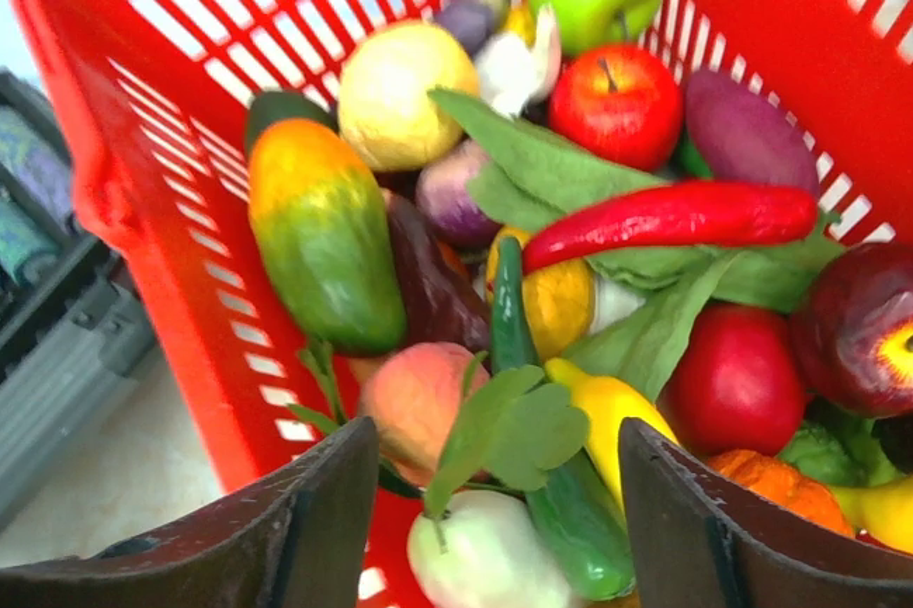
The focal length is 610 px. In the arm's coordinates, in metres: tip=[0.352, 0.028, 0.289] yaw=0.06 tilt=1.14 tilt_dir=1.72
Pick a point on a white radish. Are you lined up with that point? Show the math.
White radish: pixel (490, 579)
Spot straight below the gripper: (525, 441)
Offset right in the image ≈ -0.022 m
Offset up in the image ≈ -0.046 m
Image right, in the arm's axes = (cos(yaw), sin(yaw)) = (cos(0.06), sin(0.06)) = (0.998, 0.060)
Image up, in the arm's axes = (-sin(yaw), cos(yaw)) = (-0.060, 0.998)
Move = offset right · image right + offset up · image up = -0.022 · (0.998, 0.060) + (-0.046) · (-0.060, 0.998) = (-0.019, -0.047) m
Goal = tip + move = (0.352, 0.028) + (-0.019, -0.047) = (0.333, -0.019) m
Length of the move = √((-0.019)² + (-0.047)²) = 0.051 m
Lined up (within 0.02 m)? 0.051 ≥ 0.02, so no
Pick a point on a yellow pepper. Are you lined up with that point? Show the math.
Yellow pepper: pixel (607, 399)
Spot straight below the gripper: (525, 441)
Offset right in the image ≈ 0.023 m
Offset up in the image ≈ 0.023 m
Image right, in the arm's axes = (cos(yaw), sin(yaw)) = (cos(0.06), sin(0.06)) = (0.998, 0.060)
Image up, in the arm's axes = (-sin(yaw), cos(yaw)) = (-0.060, 0.998)
Move = offset right · image right + offset up · image up = 0.023 · (0.998, 0.060) + 0.023 · (-0.060, 0.998) = (0.022, 0.024) m
Goal = tip + move = (0.352, 0.028) + (0.022, 0.024) = (0.374, 0.052) m
Length of the move = √(0.022² + 0.024²) = 0.033 m
Lined up (within 0.02 m)? 0.033 ≥ 0.02, so no
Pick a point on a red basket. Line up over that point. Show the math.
Red basket: pixel (156, 63)
Spot straight below the gripper: (525, 441)
Offset right in the image ≈ -0.198 m
Offset up in the image ≈ 0.200 m
Image right, in the arm's axes = (cos(yaw), sin(yaw)) = (cos(0.06), sin(0.06)) = (0.998, 0.060)
Image up, in the arm's axes = (-sin(yaw), cos(yaw)) = (-0.060, 0.998)
Move = offset right · image right + offset up · image up = -0.198 · (0.998, 0.060) + 0.200 · (-0.060, 0.998) = (-0.210, 0.188) m
Goal = tip + move = (0.352, 0.028) + (-0.210, 0.188) = (0.142, 0.216) m
Length of the move = √((-0.210)² + 0.188²) = 0.282 m
Lined up before the move (within 0.02 m)? 0.282 ≥ 0.02, so no
